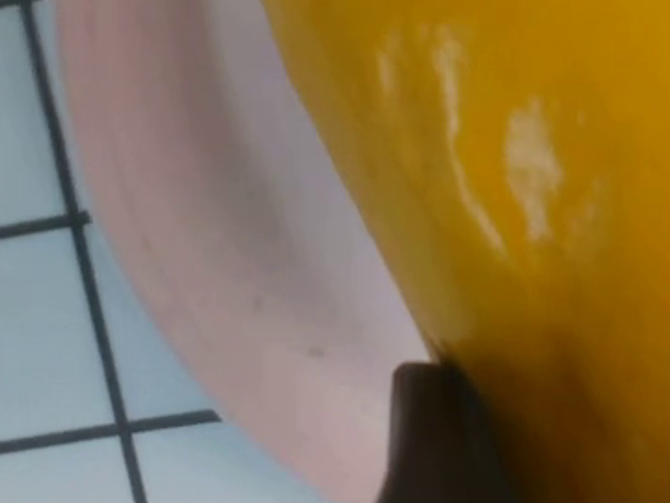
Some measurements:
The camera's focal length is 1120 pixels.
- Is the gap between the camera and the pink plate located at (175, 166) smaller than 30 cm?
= Yes
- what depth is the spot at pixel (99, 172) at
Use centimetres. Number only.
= 18.6
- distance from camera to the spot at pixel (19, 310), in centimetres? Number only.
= 21.4
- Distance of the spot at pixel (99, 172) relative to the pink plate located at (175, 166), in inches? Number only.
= 0.6
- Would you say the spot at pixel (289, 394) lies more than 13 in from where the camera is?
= No
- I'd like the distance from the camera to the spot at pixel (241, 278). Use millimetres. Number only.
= 198
